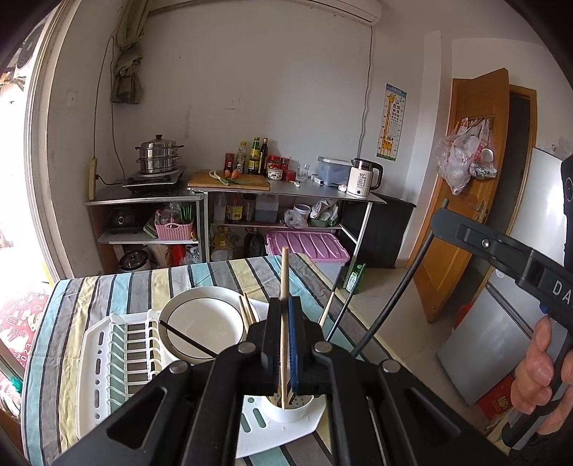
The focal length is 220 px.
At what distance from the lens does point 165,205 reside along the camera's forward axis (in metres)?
1.136

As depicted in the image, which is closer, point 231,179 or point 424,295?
point 231,179

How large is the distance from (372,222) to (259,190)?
105.9 centimetres

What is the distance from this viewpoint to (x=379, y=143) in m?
1.590

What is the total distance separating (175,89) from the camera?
107.2 centimetres

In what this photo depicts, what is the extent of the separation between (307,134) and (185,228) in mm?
1052

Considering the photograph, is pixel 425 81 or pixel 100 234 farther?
pixel 425 81

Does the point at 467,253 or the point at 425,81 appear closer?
the point at 467,253

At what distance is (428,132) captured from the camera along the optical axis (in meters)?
1.435

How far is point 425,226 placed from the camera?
1776 mm

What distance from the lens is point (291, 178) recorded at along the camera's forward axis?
1.451 m

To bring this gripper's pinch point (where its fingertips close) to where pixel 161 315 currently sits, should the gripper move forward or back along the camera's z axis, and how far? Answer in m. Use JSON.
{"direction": "forward", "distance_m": 0.157}

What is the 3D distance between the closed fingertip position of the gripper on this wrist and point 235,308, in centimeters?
22.5

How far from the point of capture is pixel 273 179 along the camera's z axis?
4.570ft

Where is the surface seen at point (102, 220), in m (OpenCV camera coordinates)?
(-1.122, -0.162, 1.021)

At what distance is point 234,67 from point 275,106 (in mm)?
418

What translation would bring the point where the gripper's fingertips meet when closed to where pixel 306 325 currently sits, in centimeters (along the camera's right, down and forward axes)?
(1.1, 0.1, -3.5)

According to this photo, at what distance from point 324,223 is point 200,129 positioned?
44.40 inches

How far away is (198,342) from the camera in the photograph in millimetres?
297

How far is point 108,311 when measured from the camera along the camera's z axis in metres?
0.340

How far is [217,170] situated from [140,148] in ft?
1.889

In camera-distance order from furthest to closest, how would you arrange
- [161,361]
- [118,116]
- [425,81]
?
[425,81] → [118,116] → [161,361]

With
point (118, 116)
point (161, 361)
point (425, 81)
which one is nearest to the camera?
point (161, 361)

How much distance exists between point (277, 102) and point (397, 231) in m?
1.479

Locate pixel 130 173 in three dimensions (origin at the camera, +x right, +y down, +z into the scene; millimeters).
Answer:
(-1102, -525, 1252)

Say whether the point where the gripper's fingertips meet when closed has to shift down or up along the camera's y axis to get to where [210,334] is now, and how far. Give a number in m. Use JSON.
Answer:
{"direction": "down", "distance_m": 0.103}

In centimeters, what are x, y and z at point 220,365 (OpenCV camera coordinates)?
(-2.2, 4.2, 6.7)
